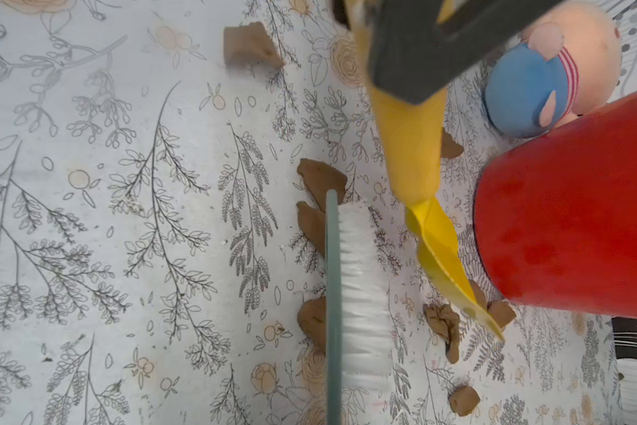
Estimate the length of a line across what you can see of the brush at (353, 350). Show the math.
True size ≈ 1.9 cm
Edges: (326, 350), (390, 350)
Size in pixels = 390 − 326 = 64 px
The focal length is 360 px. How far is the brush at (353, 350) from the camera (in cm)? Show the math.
Distance from the camera = focal length × true size / size in pixels = 360 × 1.9 / 64 = 10.7 cm
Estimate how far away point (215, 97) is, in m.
0.226
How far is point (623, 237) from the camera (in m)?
0.255
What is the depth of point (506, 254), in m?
0.339
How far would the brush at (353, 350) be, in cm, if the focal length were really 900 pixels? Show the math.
Distance from the camera = focal length × true size / size in pixels = 900 × 1.9 / 64 = 26.7 cm
